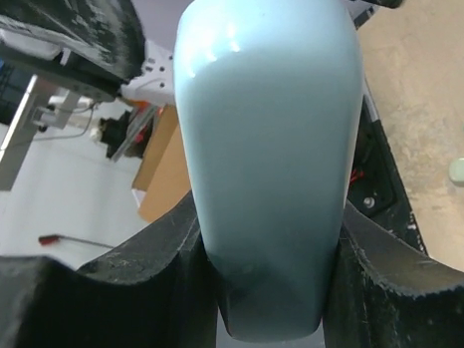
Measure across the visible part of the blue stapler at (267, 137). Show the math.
True size: about 2.7 cm
Opposite edges: (182, 137), (356, 137)
Size in pixels = 356 - 182 = 174 px
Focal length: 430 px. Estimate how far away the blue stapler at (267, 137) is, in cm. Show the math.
Depth = focal length * true size / size in pixels = 430 * 2.7 / 174 = 6.7 cm
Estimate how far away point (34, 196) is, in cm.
254.0
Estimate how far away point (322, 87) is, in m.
0.059
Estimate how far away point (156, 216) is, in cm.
88.9
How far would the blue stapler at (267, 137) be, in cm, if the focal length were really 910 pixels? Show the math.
Depth = focal length * true size / size in pixels = 910 * 2.7 / 174 = 14.1 cm
